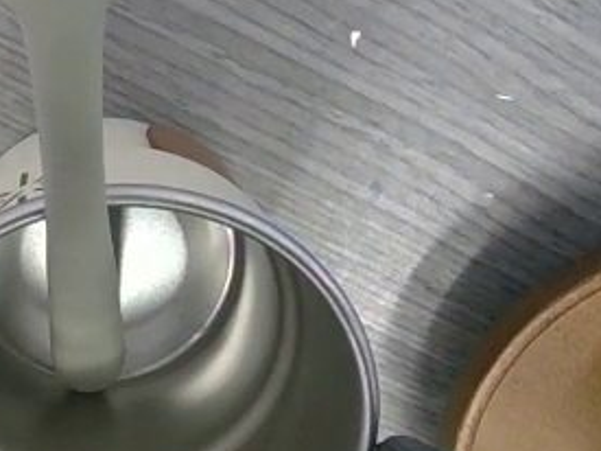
The range from the camera to pixel (392, 22) is 213 millimetres.
The range from the camera to pixel (595, 95) is 229 millimetres.
The range from the camera to pixel (178, 64) is 204 millimetres.
